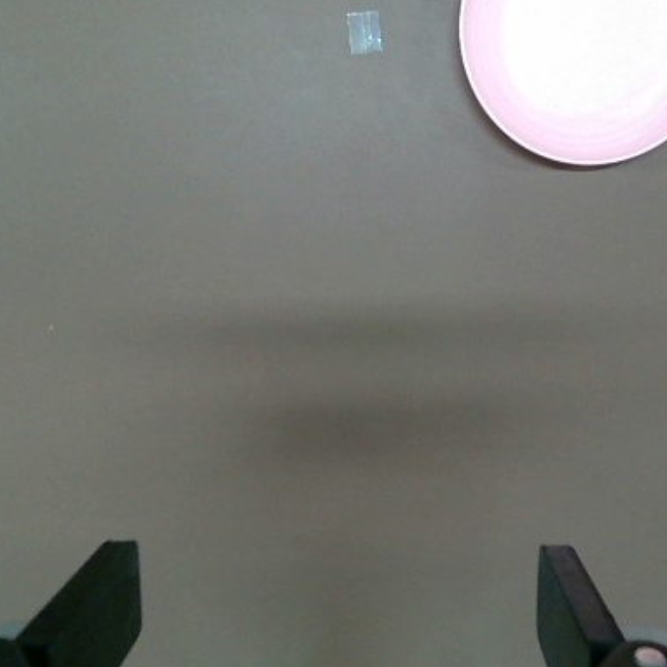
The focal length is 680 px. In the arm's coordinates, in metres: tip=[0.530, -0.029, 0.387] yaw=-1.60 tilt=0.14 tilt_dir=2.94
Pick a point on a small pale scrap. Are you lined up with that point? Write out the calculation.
Small pale scrap: at (365, 34)
Where the gripper would land: (382, 273)
Gap right in the picture ≈ -0.010 m
Gap up in the picture ≈ 0.183 m
Picture right, in the arm's axes = (cos(yaw), sin(yaw)) = (cos(-1.60), sin(-1.60)) = (-0.029, -1.000)
Picture up, in the arm's axes = (-sin(yaw), cos(yaw)) = (1.000, -0.029)
Move = gap right × picture right + gap up × picture up = -0.010 × (-0.029, -1.000) + 0.183 × (1.000, -0.029) = (0.183, 0.005) m
Target = tip + move = (0.530, -0.029) + (0.183, 0.005) = (0.713, -0.024) m
Length of the move = √(0.183² + 0.005²) = 0.183 m
Lined up (within 0.02 m)? 0.183 ≥ 0.02, so no
